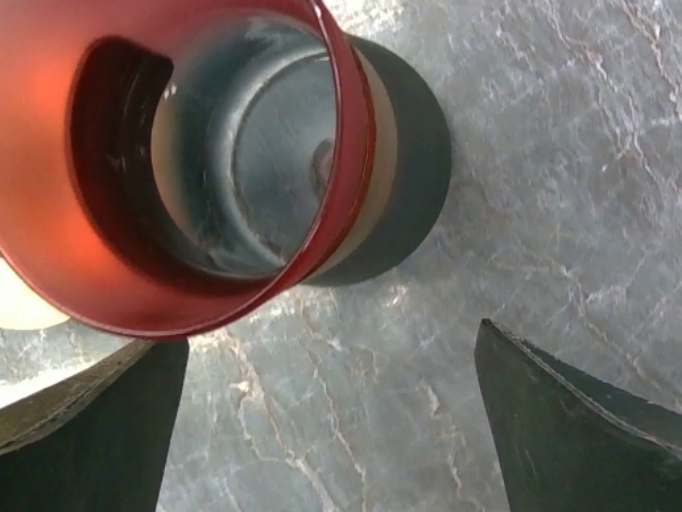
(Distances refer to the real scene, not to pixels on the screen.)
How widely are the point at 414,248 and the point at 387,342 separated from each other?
3.8 centimetres

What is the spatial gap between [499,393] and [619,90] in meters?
0.12

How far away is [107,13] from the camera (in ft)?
0.38

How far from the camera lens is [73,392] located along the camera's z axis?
9.7 cm

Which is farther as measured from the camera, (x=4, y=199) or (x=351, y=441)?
(x=351, y=441)

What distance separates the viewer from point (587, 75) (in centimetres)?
19.6

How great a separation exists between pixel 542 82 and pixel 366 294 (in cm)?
10.0

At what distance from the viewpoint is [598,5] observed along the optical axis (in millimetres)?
193

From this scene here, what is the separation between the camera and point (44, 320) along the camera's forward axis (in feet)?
0.75

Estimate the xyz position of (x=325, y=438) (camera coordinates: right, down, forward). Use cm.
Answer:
(-0.6, 7.5, 23.2)

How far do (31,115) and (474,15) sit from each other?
0.499 ft

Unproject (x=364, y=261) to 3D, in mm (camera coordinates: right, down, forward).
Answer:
(9, 2, 209)

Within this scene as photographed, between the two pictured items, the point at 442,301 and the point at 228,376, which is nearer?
the point at 442,301

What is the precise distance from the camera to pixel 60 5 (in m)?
0.11

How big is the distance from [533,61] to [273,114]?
97 millimetres

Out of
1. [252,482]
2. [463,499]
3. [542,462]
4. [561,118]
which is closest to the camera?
[542,462]

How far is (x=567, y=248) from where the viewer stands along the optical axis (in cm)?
20.3

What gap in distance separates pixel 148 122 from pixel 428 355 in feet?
0.43

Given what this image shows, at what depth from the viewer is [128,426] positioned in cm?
10.6

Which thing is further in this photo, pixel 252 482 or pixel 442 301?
pixel 252 482

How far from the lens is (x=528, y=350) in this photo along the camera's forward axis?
0.12m

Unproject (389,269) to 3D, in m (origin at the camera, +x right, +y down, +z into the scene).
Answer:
(0.019, 0.005, 0.218)

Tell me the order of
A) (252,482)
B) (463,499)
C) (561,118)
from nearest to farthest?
(561,118) < (463,499) < (252,482)
